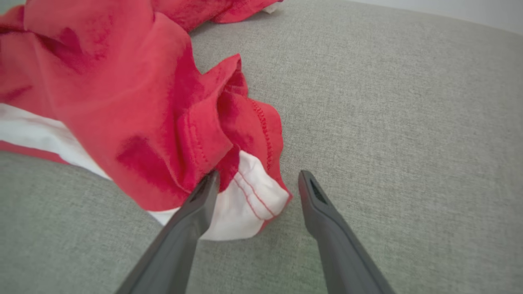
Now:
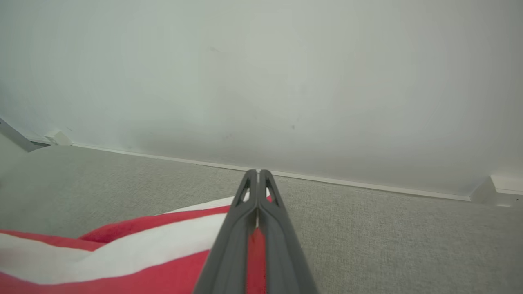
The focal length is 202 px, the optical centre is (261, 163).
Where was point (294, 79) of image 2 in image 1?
out of view
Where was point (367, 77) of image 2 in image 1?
out of view
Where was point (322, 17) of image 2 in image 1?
out of view
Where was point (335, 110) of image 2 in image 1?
out of view
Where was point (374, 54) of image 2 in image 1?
out of view
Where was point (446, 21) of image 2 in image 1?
out of view
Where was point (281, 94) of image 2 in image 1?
out of view
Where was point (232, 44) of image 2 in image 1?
out of view
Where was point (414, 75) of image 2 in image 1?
out of view
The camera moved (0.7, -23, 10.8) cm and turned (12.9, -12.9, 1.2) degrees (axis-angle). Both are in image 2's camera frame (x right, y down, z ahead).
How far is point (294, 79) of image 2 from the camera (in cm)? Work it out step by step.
Match in image 1: out of view, so can't triangulate
Depth ≈ 37.1 cm
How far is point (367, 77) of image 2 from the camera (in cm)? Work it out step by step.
Match in image 1: out of view, so can't triangulate
Depth ≈ 32.3 cm
